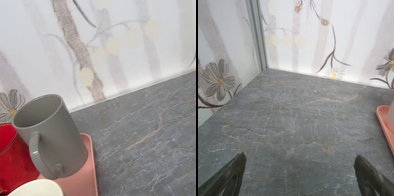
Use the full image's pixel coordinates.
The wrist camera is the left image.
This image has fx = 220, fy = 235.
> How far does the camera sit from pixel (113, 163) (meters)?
0.376
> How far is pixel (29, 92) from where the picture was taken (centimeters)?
58.6
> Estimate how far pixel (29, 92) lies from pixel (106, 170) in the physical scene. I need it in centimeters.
30.7
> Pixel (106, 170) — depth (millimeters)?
369
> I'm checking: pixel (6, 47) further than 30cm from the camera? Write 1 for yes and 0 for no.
1
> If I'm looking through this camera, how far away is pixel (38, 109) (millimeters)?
392
